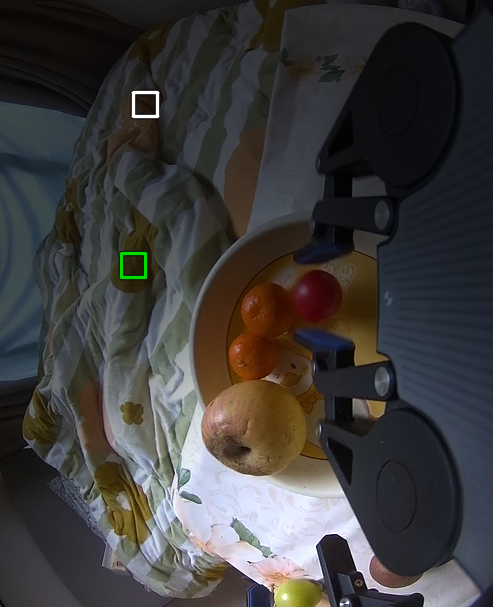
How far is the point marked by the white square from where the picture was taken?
553mm
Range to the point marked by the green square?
548mm
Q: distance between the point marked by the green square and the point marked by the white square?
414mm
